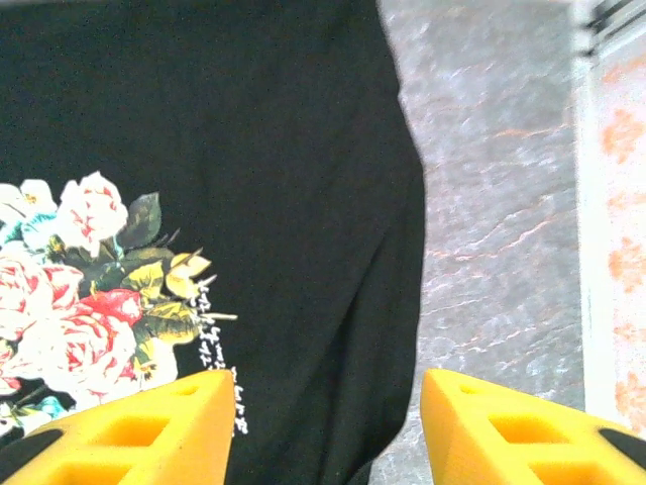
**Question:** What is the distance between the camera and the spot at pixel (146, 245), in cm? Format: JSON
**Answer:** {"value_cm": 30.7}

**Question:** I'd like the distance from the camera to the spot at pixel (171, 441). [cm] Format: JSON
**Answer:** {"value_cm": 6.1}

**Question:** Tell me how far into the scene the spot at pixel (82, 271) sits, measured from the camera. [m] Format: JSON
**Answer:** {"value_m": 0.297}

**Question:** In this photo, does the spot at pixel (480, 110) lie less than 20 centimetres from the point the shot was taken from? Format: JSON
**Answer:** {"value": false}

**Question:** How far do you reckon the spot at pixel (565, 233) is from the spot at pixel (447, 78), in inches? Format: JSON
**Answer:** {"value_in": 7.3}

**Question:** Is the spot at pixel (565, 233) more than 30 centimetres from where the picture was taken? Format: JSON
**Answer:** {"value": true}

